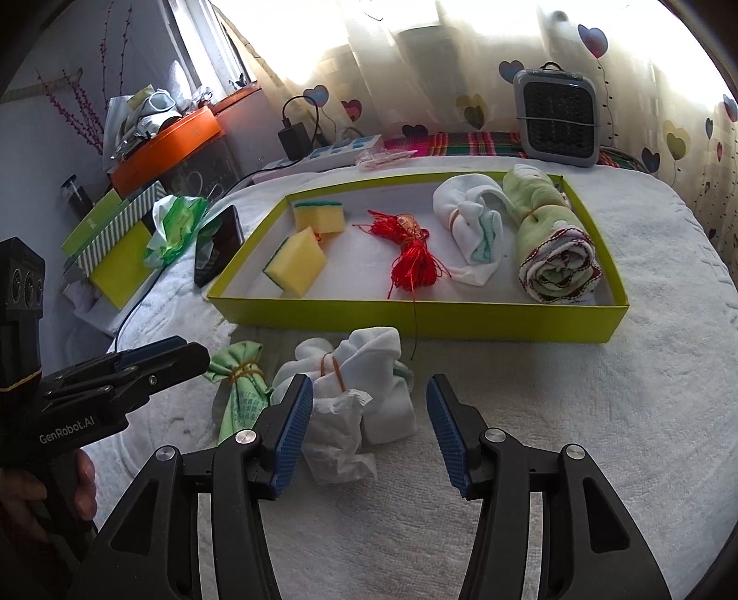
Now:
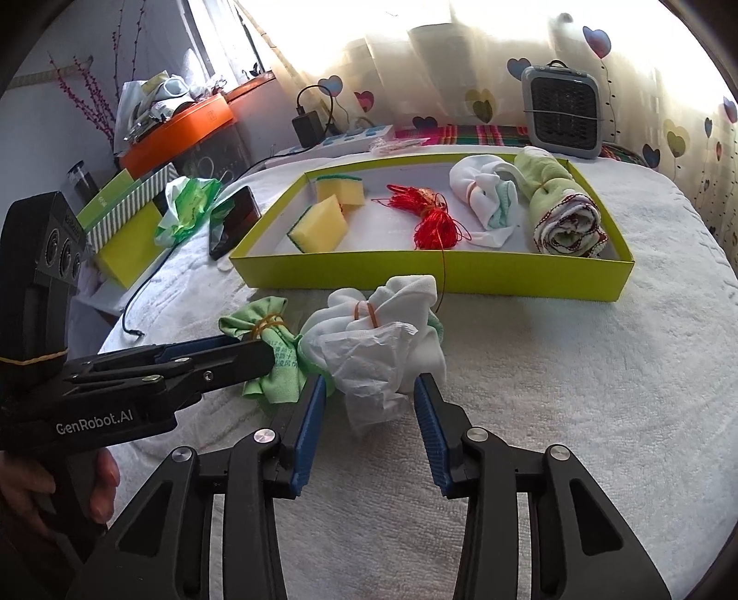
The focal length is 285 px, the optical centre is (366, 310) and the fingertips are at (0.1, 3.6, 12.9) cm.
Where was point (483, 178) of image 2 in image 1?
[466, 208]
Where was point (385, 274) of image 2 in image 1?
[354, 321]
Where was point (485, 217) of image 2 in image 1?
[467, 251]
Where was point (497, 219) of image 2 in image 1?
[481, 252]
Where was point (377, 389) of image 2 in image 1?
[331, 455]
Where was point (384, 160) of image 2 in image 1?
[366, 182]
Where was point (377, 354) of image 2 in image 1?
[332, 421]
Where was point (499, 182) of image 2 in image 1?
[483, 212]
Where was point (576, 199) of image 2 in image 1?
[568, 234]
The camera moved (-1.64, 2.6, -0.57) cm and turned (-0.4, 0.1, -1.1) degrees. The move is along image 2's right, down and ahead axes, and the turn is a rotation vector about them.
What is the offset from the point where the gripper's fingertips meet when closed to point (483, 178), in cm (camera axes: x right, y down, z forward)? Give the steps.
Same point in image 1: (466, 208)
Lens distortion: too large to triangulate
Estimated depth ≈ 16.8 cm
Right of the camera ≈ 8.0 cm
Down from the camera ≈ -9.0 cm
Offset = (right, down, depth) - fingertips = (8.0, -9.0, 16.8) - (0.1, 3.6, 12.9) = (7.9, -12.6, 3.9) cm
Would closing now pinch that exact spot? no
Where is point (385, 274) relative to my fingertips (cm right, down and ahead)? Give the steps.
Same point in image 1: (354, 321)
Lens distortion: small
With the camera's turn undone = (354, 321) rotated by (0.4, -0.1, 1.1) degrees = (353, 319)
Shift in y = 319 - 274 = 45 px
Pixels from centre = 319 - 310 = 9 px
Depth = (focal length × move down - pixels from centre × move ahead) / shift = (285 × 2.6 - 9 × (-0.57)) / 45 = (741 - (-5.13)) / 45 = 746.13 / 45 = 16.6 cm
Right of the camera = (x - centre x) × depth / focal length = (385 - 366) × 16.6 / 285 = 1.1 cm
Down from the camera = (y - centre y) × depth / focal length = (274 - 310) × 16.6 / 285 = -2.1 cm
Offset = (right, down, depth) - fingertips = (1.1, -2.1, 16.6) - (0.1, 3.6, 12.9) = (1.0, -5.7, 3.7) cm
Would closing now pinch that exact spot? no
